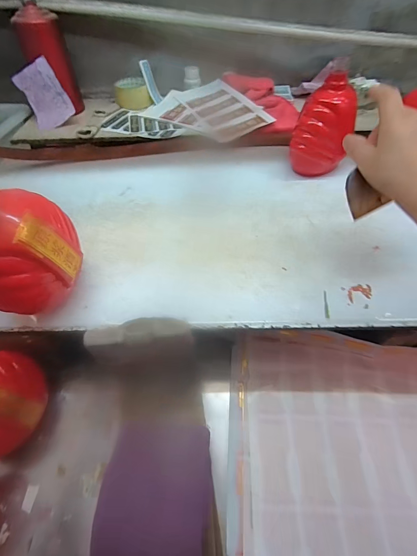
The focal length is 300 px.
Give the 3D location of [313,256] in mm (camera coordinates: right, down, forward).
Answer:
(151, -31, 432)

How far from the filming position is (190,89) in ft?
2.40

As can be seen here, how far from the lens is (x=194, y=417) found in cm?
39.7

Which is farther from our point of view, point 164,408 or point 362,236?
point 362,236

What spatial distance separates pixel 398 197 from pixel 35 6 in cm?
74.1

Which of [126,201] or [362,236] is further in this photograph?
[126,201]

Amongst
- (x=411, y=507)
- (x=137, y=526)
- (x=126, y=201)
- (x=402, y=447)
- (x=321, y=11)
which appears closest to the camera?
(x=137, y=526)

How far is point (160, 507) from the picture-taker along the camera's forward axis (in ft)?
1.13

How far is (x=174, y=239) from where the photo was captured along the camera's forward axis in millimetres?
455

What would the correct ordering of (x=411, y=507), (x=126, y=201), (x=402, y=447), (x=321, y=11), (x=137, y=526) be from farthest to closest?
(x=321, y=11)
(x=126, y=201)
(x=402, y=447)
(x=411, y=507)
(x=137, y=526)

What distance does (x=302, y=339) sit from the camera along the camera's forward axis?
1.506 feet

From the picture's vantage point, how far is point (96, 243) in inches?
18.15

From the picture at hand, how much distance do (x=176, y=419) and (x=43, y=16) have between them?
773 mm

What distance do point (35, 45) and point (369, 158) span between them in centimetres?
67.0

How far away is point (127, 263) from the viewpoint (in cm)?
43.7

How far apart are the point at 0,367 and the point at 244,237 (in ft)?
1.21

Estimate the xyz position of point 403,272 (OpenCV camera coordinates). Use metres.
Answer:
(0.263, -0.007, 0.406)

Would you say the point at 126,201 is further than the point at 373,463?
Yes

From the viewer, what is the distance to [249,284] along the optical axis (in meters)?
0.41

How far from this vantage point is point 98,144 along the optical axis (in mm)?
616

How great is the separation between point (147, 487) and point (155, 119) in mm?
668

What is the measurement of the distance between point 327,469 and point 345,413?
75mm

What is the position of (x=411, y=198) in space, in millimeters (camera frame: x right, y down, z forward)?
(185, -72, 274)
